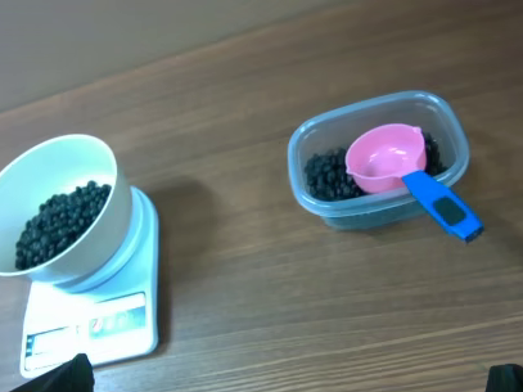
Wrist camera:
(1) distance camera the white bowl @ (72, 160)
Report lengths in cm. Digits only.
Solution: 47.3
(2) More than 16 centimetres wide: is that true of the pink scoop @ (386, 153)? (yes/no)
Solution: no
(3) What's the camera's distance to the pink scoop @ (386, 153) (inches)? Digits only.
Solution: 16.3
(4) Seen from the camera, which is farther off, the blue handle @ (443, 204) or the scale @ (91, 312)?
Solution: scale
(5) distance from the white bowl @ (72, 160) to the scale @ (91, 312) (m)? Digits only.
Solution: 0.176
